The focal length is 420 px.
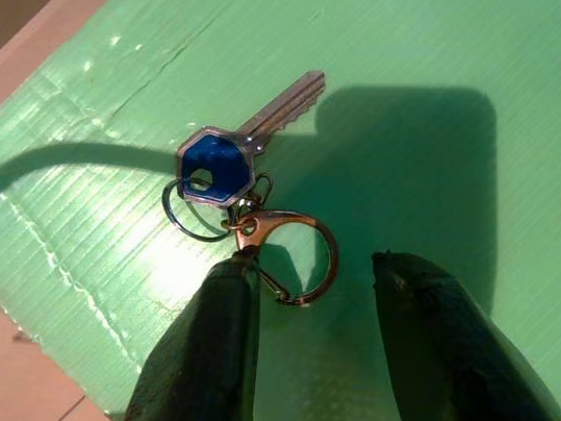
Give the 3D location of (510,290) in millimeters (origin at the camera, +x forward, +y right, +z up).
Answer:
(114, 64, -22)

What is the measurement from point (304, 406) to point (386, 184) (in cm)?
6.2

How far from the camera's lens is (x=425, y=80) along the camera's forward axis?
0.113 metres

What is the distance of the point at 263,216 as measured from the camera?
0.304 ft

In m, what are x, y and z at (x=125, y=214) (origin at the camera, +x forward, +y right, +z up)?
(0.109, -0.040, -0.001)

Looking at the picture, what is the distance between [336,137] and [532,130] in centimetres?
5.4

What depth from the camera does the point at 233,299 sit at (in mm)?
71

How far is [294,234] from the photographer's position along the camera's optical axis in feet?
0.324

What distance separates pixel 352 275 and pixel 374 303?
10mm

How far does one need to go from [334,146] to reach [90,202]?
0.216 feet

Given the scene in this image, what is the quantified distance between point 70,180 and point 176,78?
0.126ft

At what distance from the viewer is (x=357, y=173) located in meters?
0.113

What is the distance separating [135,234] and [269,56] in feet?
0.191

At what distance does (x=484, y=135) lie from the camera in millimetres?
114

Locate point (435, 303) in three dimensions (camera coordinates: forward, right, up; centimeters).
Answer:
(7.1, 2.7, -1.6)

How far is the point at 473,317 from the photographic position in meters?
0.067

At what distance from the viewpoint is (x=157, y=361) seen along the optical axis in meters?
0.063

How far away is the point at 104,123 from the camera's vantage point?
0.109 metres
